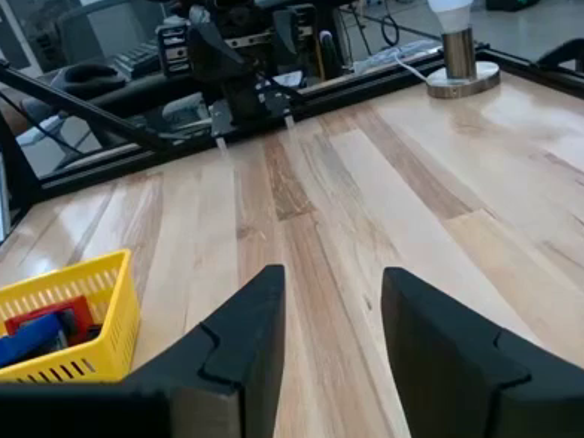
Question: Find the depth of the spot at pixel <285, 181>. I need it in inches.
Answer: Depth: 22.0 in.

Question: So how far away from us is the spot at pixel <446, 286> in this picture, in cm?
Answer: Around 33.4 cm.

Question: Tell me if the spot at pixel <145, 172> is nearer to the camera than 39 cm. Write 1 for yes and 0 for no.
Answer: 0

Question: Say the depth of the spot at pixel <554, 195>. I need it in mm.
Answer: Roughly 389 mm from the viewpoint.

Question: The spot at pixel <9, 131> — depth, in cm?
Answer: Looks like 69.7 cm.

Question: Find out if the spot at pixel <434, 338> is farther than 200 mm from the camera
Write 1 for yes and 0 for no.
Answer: 0

